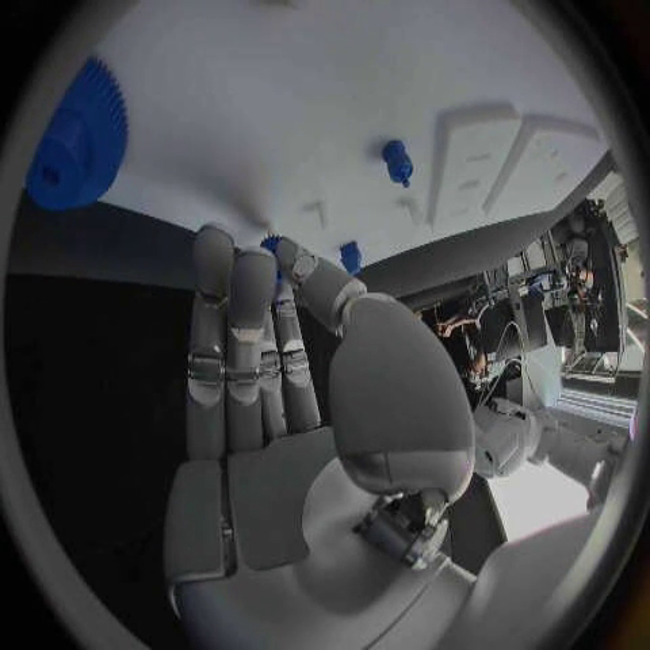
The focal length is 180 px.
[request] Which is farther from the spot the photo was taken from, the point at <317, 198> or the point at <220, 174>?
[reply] the point at <317, 198>
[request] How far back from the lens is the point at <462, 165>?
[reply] 7.9 cm
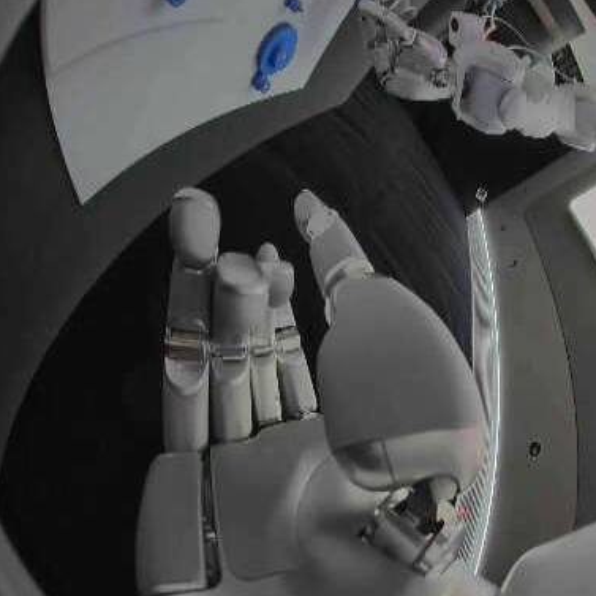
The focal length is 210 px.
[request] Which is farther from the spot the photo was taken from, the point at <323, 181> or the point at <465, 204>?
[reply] the point at <465, 204>
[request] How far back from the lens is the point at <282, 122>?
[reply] 41.2 cm
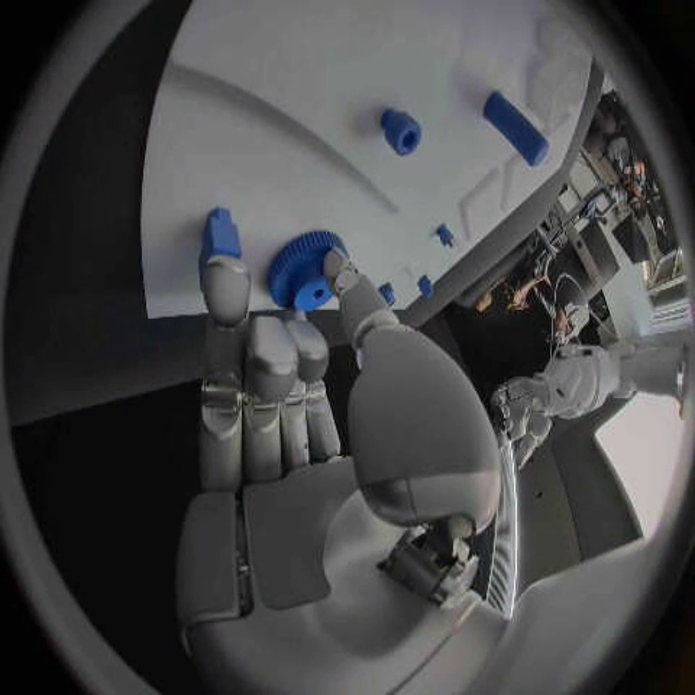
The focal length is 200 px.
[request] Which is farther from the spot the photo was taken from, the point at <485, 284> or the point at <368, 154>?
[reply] the point at <485, 284>
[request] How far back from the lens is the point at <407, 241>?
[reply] 17.0 cm
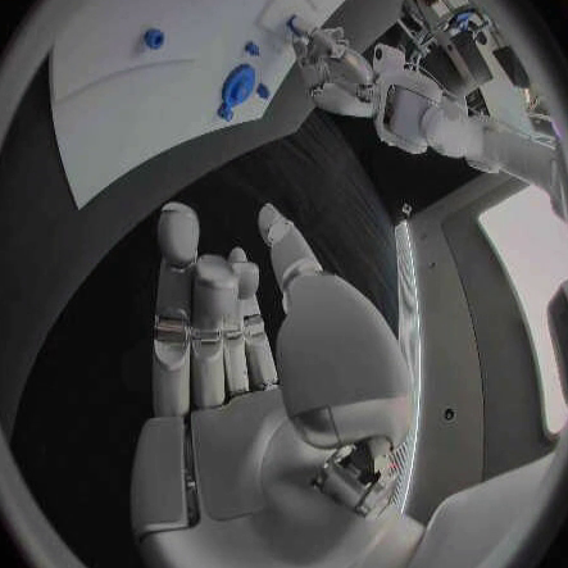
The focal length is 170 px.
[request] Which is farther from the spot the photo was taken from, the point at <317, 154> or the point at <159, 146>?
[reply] the point at <317, 154>
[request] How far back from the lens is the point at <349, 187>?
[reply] 165.5 cm
